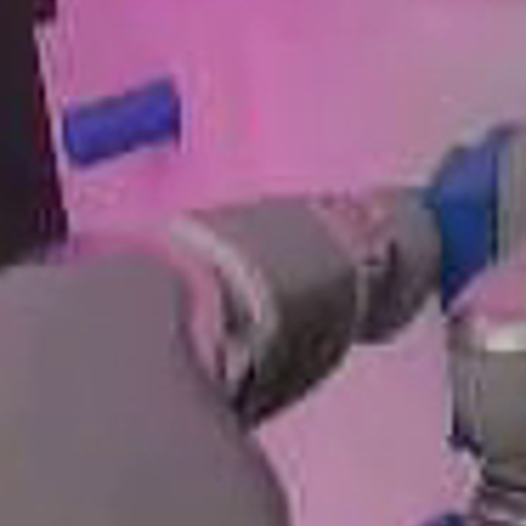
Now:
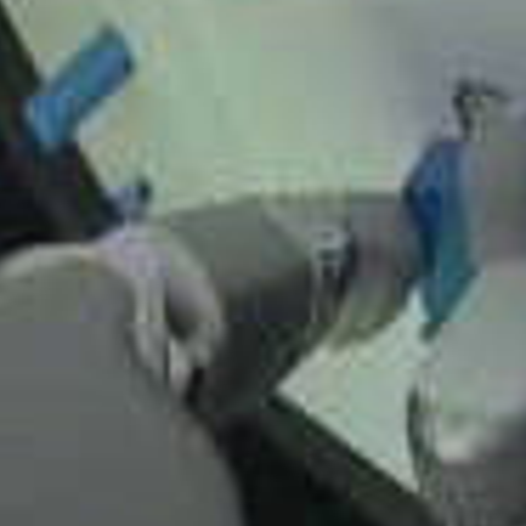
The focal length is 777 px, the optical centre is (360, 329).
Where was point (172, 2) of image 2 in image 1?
[242, 52]
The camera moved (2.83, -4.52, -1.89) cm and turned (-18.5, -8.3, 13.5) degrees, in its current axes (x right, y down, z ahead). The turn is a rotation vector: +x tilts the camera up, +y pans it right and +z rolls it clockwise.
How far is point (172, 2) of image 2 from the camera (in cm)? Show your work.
Match in image 1: (242, 52)
Lens distortion: too large to triangulate
Estimated depth ≈ 21.0 cm
